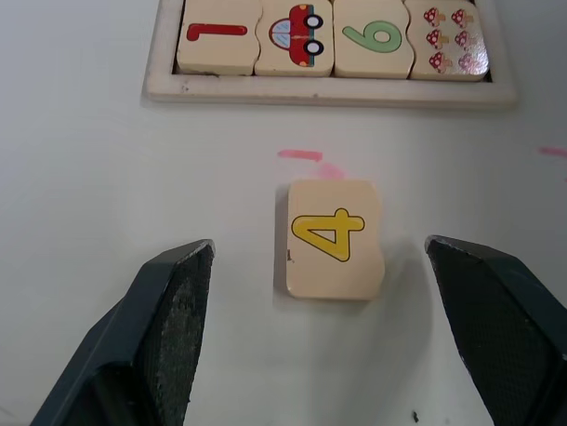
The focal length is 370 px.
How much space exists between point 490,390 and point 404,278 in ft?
0.119

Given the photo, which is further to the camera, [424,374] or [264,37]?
[264,37]

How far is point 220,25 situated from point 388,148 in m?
0.073

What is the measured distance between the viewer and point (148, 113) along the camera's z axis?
4.82 inches

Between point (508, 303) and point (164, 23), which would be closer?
point (508, 303)

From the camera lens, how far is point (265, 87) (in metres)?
0.124

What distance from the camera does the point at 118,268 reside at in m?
0.104

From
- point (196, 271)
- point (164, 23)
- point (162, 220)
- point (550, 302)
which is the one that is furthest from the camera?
point (164, 23)

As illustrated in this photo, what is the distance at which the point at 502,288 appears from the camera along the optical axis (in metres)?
0.070

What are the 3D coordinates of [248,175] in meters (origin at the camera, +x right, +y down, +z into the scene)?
(-0.011, -0.012, 0.116)

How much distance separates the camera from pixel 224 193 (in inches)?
4.46

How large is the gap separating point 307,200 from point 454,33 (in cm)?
8.7

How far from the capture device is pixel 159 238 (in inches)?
4.24

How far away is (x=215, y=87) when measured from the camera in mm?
124

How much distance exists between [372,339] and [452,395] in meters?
0.025

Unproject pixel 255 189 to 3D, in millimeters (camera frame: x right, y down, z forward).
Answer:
(-9, -7, 114)

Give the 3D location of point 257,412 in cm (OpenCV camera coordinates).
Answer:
(-0.7, 5.1, 9.3)

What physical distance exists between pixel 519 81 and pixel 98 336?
0.153 m

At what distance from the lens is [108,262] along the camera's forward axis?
0.105 meters

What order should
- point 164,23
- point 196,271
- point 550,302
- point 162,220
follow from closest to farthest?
point 550,302 → point 196,271 → point 162,220 → point 164,23

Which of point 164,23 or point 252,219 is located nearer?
point 252,219

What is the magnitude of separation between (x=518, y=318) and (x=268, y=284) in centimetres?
6.1

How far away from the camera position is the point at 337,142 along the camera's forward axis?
0.121m
